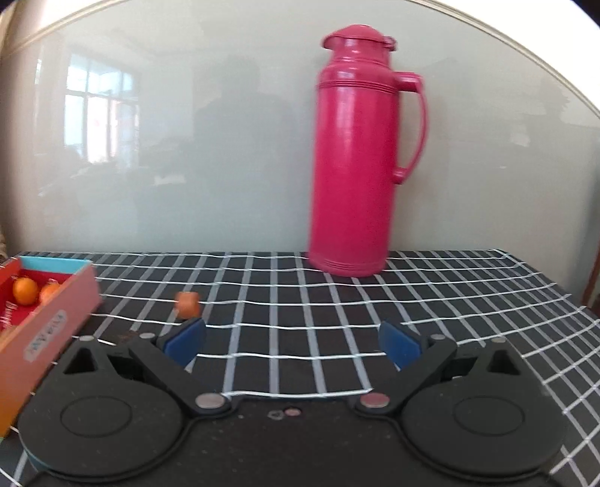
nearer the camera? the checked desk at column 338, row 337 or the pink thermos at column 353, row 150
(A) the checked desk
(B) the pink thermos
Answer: A
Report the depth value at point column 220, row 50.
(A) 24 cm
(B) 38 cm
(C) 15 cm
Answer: B
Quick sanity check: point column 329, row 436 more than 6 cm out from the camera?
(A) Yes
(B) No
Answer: B
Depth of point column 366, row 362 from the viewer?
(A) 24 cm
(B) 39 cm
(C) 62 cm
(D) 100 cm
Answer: A
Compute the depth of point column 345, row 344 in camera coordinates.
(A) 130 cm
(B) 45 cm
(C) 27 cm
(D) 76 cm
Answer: C
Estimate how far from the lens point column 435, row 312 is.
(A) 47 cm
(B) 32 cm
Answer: B
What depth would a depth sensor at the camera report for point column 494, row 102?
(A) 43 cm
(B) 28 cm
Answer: A
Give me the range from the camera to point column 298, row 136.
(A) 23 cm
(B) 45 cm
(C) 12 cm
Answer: B
